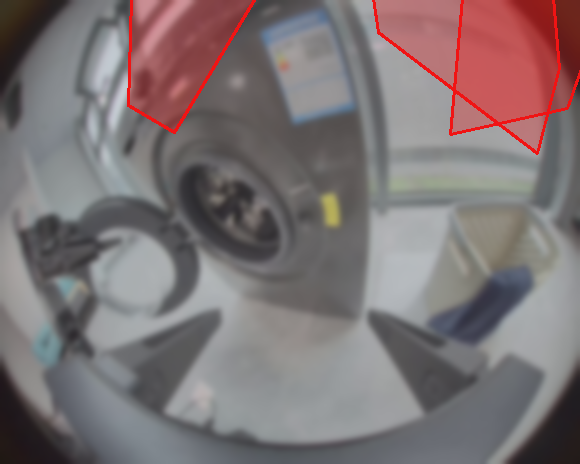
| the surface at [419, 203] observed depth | 807 mm. |
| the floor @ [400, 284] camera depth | 536 mm. |
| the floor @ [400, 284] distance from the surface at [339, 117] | 655 mm. |
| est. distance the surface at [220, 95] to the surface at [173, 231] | 393 mm. |
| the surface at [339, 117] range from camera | 134 mm. |
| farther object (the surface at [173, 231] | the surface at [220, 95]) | The surface at [173, 231]. |
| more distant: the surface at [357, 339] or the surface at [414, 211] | The surface at [414, 211]. |
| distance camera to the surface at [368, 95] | 505 mm. |
